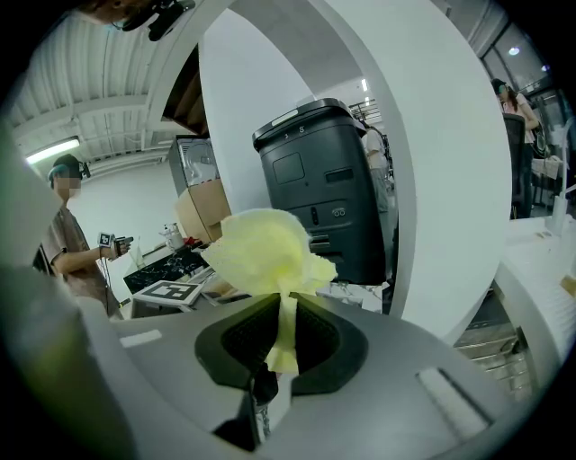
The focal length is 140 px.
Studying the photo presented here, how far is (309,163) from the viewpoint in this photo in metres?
0.564

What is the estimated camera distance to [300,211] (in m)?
0.662

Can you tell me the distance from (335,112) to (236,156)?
61.3 cm

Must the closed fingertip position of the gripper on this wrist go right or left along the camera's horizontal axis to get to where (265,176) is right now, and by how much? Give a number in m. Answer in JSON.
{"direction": "left", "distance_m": 0.118}

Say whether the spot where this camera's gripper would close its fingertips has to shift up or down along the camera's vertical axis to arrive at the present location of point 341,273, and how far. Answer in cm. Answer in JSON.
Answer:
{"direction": "down", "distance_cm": 19.4}

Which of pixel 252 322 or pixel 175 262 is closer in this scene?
pixel 252 322

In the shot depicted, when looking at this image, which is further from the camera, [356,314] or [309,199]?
[309,199]

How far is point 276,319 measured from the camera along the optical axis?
98 mm

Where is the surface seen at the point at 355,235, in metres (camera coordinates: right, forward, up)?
(0.312, 0.585, -0.040)

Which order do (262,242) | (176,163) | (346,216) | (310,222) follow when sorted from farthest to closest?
(176,163), (310,222), (346,216), (262,242)

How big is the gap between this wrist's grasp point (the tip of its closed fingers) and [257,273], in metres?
0.024

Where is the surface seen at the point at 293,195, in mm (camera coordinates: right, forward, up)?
(32, 649, 155)

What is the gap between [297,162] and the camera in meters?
0.584

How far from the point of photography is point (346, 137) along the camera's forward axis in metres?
0.481

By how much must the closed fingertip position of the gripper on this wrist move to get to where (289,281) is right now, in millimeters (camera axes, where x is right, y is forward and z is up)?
(9, 6, 6)

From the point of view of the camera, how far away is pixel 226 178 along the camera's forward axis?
0.747 m

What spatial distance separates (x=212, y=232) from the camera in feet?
2.535

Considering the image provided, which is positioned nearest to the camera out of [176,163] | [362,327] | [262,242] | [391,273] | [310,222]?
[362,327]

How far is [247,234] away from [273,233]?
2.3cm

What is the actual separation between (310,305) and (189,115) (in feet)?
9.071

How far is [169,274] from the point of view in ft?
1.938

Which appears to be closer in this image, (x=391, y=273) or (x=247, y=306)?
(x=247, y=306)

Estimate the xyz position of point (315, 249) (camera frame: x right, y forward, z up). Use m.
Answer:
(0.147, 0.691, -0.115)

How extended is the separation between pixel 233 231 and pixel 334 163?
0.549 meters

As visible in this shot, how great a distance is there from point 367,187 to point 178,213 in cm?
129.8

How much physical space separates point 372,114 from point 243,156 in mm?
5365

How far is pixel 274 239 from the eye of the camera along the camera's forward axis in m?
0.114
